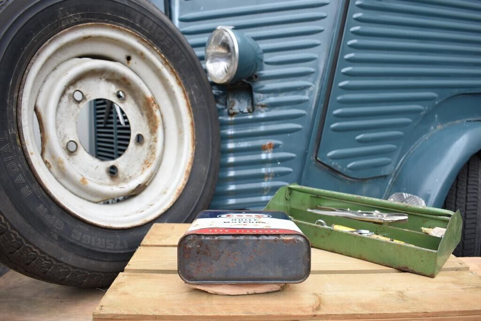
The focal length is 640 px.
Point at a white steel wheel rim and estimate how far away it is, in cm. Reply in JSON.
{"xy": [141, 108], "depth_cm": 134.7}
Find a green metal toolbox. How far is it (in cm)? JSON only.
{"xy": [371, 247], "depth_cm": 106.7}
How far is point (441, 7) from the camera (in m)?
1.498
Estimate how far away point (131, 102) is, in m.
1.336
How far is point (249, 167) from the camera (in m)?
1.406
